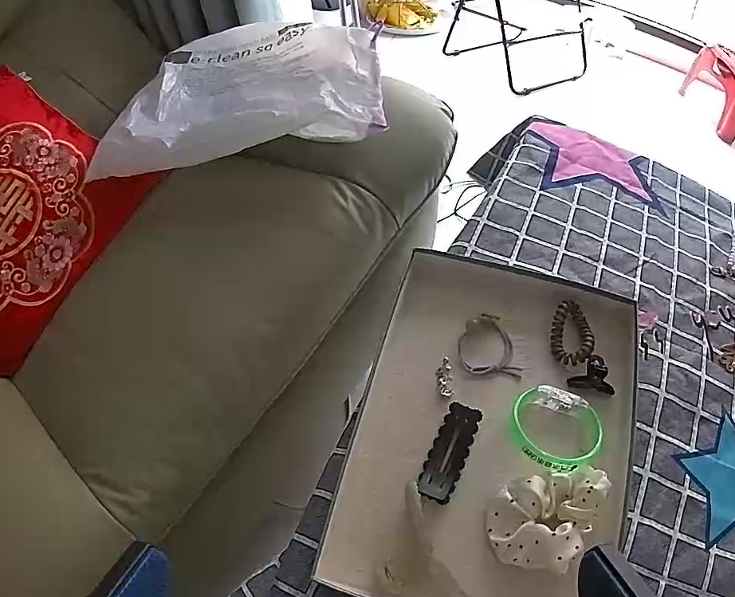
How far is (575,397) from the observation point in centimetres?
36.6

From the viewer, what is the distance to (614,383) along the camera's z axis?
0.384 metres

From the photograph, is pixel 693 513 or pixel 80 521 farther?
pixel 80 521

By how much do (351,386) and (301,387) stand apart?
0.425 feet

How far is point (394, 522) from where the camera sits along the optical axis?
32.9 cm

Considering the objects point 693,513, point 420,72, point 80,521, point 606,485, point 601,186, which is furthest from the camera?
point 420,72

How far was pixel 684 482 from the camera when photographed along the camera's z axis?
0.333m

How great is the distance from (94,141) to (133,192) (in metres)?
0.129

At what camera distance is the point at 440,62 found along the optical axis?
1801 mm

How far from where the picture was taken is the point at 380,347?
1.281 ft

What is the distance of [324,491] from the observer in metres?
0.355

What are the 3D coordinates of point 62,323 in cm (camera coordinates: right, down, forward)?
(-43.0, 1.4, 60.3)

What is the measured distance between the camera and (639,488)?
1.093 ft

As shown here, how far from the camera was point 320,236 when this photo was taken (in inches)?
24.67

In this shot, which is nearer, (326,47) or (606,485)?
(606,485)

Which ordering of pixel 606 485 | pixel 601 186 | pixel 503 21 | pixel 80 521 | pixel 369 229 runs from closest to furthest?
1. pixel 606 485
2. pixel 80 521
3. pixel 601 186
4. pixel 369 229
5. pixel 503 21

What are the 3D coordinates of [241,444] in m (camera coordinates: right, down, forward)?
(-0.158, 0.178, 0.581)

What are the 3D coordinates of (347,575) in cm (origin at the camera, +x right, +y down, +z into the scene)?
(-1.4, 18.8, 29.8)

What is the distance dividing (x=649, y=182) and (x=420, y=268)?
0.351 metres

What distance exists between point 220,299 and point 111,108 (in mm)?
517

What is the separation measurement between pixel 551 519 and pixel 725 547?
178 millimetres

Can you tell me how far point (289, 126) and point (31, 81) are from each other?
0.516m
